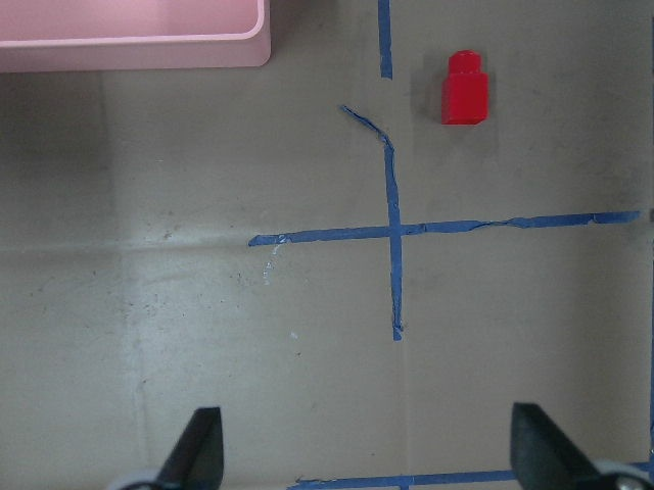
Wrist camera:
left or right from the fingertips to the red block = right
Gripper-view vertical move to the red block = up
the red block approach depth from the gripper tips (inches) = 10
